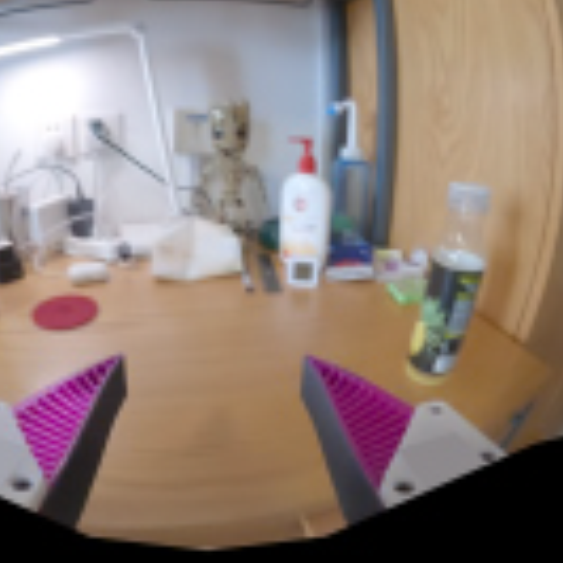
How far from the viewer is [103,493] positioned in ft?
0.664

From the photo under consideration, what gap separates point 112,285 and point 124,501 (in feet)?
1.153

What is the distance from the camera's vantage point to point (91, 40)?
509 mm

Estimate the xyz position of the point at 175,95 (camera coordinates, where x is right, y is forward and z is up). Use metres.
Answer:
(-0.192, 0.611, 0.348)

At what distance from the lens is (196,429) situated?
0.904 ft

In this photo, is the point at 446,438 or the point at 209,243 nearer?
the point at 446,438

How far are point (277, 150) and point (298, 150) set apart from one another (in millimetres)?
48

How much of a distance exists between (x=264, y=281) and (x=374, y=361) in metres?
0.224

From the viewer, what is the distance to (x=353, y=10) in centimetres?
57.6

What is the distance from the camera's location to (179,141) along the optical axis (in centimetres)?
60.4

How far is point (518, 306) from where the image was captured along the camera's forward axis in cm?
38.6

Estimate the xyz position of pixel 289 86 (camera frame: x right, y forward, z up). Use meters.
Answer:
(0.029, 0.676, 0.388)

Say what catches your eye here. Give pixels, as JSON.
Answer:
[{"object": "clear tumbler", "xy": [446, 315]}]

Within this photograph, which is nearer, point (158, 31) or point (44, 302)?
point (44, 302)

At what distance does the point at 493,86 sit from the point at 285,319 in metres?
0.392

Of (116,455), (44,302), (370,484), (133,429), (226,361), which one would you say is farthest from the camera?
(44,302)

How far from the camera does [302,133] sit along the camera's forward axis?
2.385ft

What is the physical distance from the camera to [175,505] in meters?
0.207
